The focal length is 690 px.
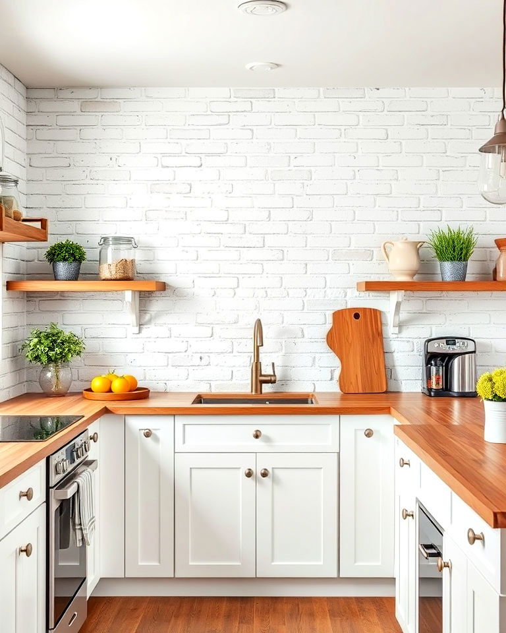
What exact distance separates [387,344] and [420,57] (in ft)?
4.74

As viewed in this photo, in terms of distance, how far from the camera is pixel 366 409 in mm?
3170

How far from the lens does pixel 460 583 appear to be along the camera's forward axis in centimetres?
191

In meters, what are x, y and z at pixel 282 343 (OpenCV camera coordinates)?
(0.16, 0.15, 3.72)

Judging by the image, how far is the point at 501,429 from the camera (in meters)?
2.18

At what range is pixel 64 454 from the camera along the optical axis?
102 inches

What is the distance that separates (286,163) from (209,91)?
1.84 feet

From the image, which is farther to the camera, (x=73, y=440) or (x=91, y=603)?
(x=91, y=603)

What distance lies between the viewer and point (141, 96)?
371cm

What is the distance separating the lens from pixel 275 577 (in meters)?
3.26

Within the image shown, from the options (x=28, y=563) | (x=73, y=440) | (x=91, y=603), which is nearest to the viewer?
(x=28, y=563)

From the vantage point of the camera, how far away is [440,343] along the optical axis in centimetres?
359

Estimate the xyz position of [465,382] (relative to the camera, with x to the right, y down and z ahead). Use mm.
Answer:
(1070, 330, 3494)

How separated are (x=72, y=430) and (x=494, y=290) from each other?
213cm

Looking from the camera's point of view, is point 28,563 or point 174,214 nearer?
point 28,563

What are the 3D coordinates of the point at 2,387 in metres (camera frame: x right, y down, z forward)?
(-1.22, 0.35, 3.39)

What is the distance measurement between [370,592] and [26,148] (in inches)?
113

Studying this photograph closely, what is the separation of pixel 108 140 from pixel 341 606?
2614 mm

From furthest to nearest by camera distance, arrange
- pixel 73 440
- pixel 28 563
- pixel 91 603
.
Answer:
pixel 91 603
pixel 73 440
pixel 28 563

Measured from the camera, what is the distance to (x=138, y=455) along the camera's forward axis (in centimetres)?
321

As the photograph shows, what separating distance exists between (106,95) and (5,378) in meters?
1.58

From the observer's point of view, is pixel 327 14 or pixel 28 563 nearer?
pixel 28 563

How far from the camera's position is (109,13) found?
2.73 m
